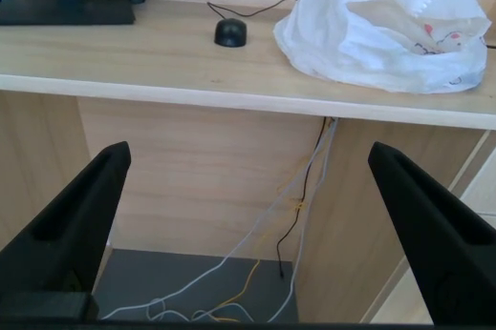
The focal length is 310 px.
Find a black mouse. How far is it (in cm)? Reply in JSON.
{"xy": [230, 33], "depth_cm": 49.7}
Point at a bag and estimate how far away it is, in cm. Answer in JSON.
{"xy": [389, 38], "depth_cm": 32.8}
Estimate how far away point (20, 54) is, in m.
0.38
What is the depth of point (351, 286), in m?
0.78
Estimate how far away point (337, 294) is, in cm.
85.8
